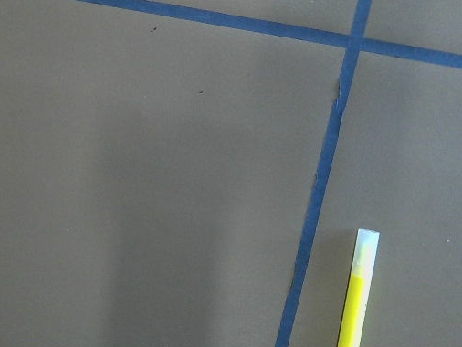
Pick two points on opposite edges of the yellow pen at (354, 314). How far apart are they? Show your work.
True size ≈ 1.7 cm
Opposite edges: (342, 312), (364, 316)
Size in pixels = √((364 - 342)² + (316 - 312)²) = 22 px
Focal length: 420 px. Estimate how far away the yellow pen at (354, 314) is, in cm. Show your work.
Depth = focal length · true size / size in pixels = 420 · 1.7 / 22 = 32.5 cm
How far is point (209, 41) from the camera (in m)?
0.343
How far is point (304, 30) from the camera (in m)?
0.332
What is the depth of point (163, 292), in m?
0.355
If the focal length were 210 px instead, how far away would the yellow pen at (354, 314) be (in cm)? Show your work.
Depth = focal length · true size / size in pixels = 210 · 1.7 / 22 = 16.2 cm
